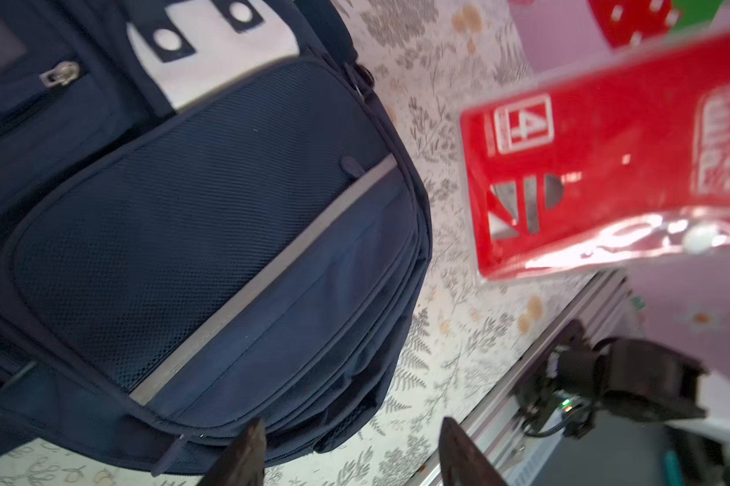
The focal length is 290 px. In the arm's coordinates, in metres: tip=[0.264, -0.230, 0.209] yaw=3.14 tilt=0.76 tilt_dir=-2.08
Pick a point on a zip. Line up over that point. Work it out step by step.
Zip: at (65, 73)
Going straight down, the gripper lands at: (286, 382)
Gap right in the picture ≈ -0.129 m
Gap up in the picture ≈ 0.170 m
Picture right, in the arm's axes = (cos(yaw), sin(yaw)) = (cos(3.14), sin(3.14)) = (-1.000, 0.002)
Picture up, in the arm's axes = (-sin(yaw), cos(yaw)) = (-0.002, -1.000)
Move = gap right · picture right + gap up · picture up = -0.129 · (-1.000, 0.002) + 0.170 · (-0.002, -1.000) = (0.129, -0.170) m
New position = tip + move = (0.264, -0.230) + (0.129, -0.170) = (0.393, -0.400) m
Distance to move = √(0.129² + (-0.170)²) = 0.213 m
Lined up already (within 0.02 m)? 0.213 ≥ 0.02, so no
